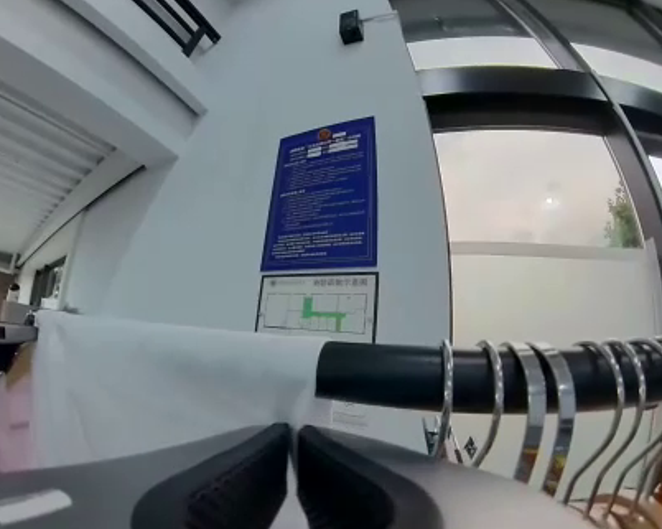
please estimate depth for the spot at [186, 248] Approx. 78.8 cm
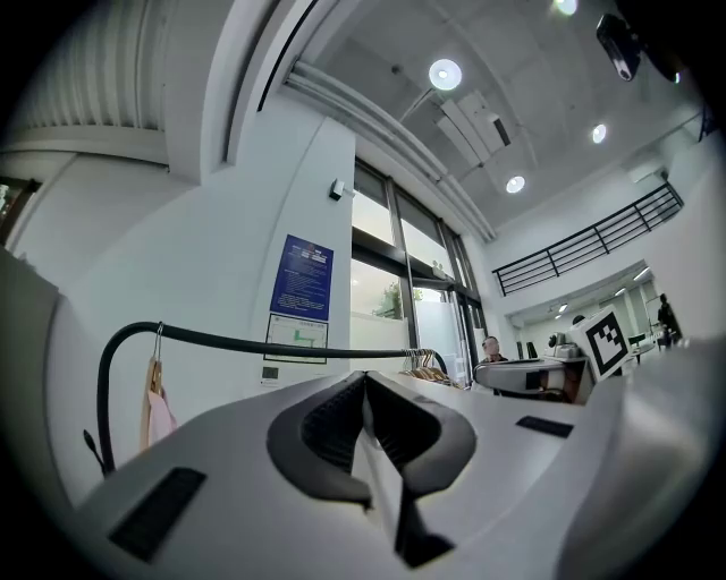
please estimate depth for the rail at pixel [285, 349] Approx. 35.1 cm
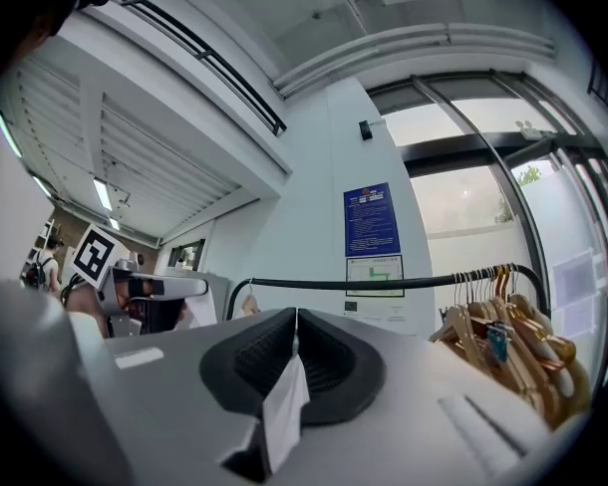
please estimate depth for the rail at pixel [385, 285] Approx. 35.1 cm
